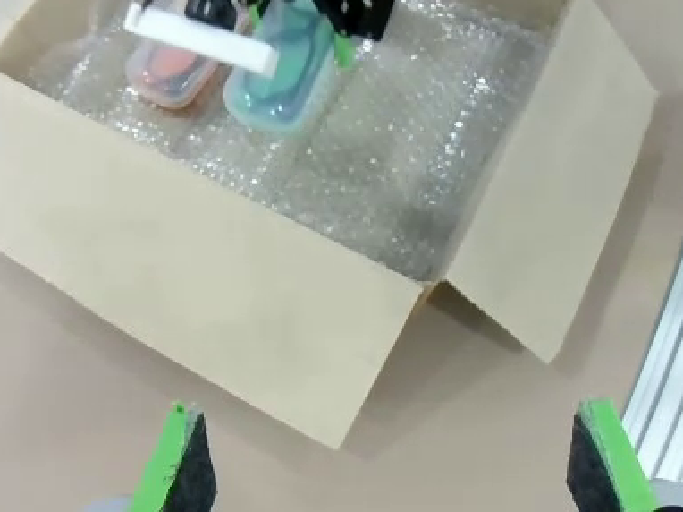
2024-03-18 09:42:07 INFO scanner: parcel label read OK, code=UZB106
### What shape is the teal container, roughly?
A rounded rectangle

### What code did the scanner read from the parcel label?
The scanner read the code UZB106.

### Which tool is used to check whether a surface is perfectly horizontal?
A spirit level

### Looking at this photo, is the pink case located at (170, 72) or the surface at (530, 126) farther from where the picture was taken?
The pink case located at (170, 72).

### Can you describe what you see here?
An open cardboard box lined with bubble wrap holds a pinkish and a teal plastic container, with green and black gripper fingers in view.

### how far the surface at (530, 126) from the pink case located at (170, 72)
A rough figure will do.
277 mm.

### Camera-to-surface at (435, 435) range? A rough figure will do.
443 mm.

### Find which of the surface at (165, 47) and the surface at (558, 348) lies farther from the camera.
The surface at (165, 47).

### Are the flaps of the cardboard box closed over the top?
No, they're open

